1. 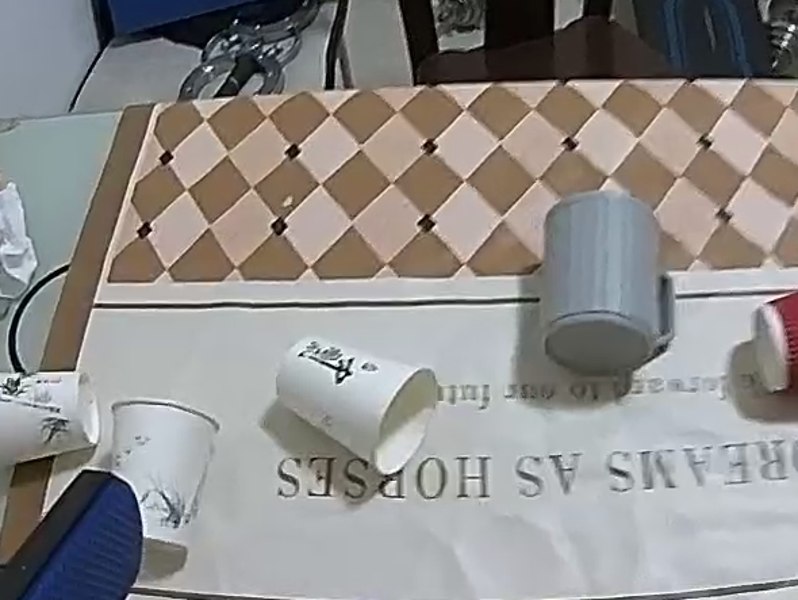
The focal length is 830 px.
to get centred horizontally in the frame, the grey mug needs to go left.
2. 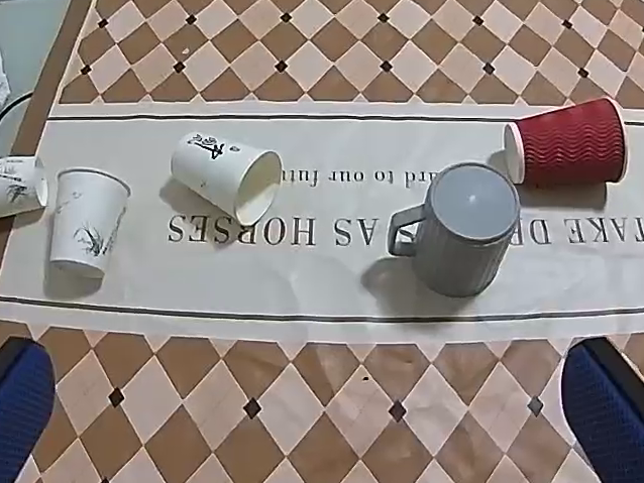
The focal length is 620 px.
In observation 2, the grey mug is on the right.
